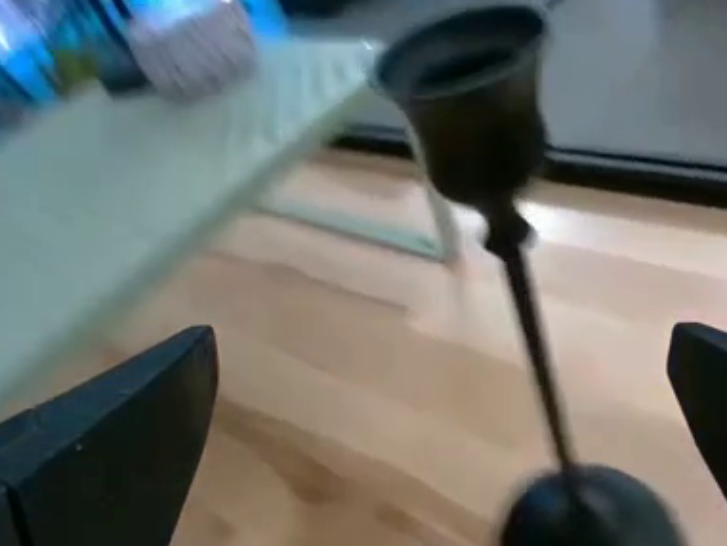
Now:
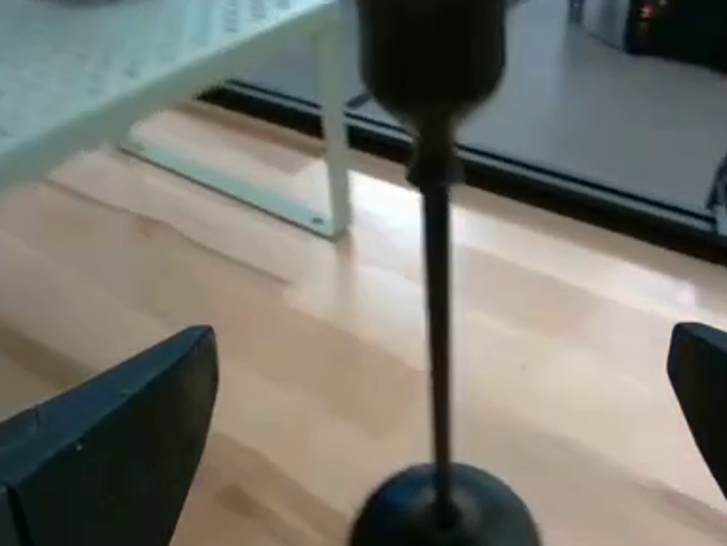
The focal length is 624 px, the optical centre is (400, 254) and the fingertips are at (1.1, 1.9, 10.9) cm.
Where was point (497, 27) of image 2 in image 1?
[535, 120]
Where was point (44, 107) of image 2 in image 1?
[180, 202]
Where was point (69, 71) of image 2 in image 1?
[193, 165]
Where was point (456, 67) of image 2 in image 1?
[506, 165]
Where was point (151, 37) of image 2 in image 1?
[254, 117]
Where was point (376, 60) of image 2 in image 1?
[439, 171]
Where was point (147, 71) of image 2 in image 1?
[256, 152]
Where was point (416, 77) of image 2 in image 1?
[474, 178]
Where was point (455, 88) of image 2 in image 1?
[507, 180]
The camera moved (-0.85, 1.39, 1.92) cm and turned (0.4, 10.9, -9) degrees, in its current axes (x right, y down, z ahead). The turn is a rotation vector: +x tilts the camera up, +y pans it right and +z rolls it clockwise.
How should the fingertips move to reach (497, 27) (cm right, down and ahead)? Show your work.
In image 1: (535, 120)
Lens distortion: small
Corrected for the turn = (535, 120) rotated by (-0.4, -10.9, 9) degrees = (433, 141)
Disparity in y = 141 − 27 = 114 px
Pixels from centre = 141 − 254 = -113 px
Depth = (focal length × move down − pixels from centre × move ahead) ÷ disparity = (624 × 1.39 − (-113) × 1.92) ÷ 114 = (867.36 − (-216.96)) ÷ 114 = 1084.32 ÷ 114 = 9.5 cm
Right of the camera = (x − centre x) × depth ÷ focal length = (497 − 400) × 9.5 ÷ 624 = 1.5 cm
Down from the camera = (y − centre y) × depth ÷ focal length = (27 − 254) × 9.5 ÷ 624 = -3.5 cm
From the fingertips = (right, down, depth) − fingertips = (1.5, -3.5, 9.5) − (1.1, 1.9, 10.9) = (0.4, -5.4, -1.4) cm
Between the fingers? no
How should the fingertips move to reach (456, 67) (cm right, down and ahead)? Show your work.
In image 1: (506, 165)
Lens distortion: small
Corrected for the turn = (506, 165) rotated by (-0.4, -10.9, 9) degrees = (399, 179)
Disparity in y = 179 − 67 = 112 px
Pixels from centre = 179 − 254 = -75 px
Depth = (focal length × move down − pixels from centre × move ahead) ÷ disparity = (624 × 1.39 − (-75) × 1.92) ÷ 112 = (867.36 − (-144)) ÷ 112 = 1011.36 ÷ 112 = 9.0 cm
Right of the camera = (x − centre x) × depth ÷ focal length = (456 − 400) × 9.0 ÷ 624 = 0.8 cm
Down from the camera = (y − centre y) × depth ÷ focal length = (67 − 254) × 9.0 ÷ 624 = -2.7 cm
From the fingertips = (right, down, depth) − fingertips = (0.8, -2.7, 9.0) − (1.1, 1.9, 10.9) = (-0.3, -4.6, -1.9) cm
Between the fingers? no
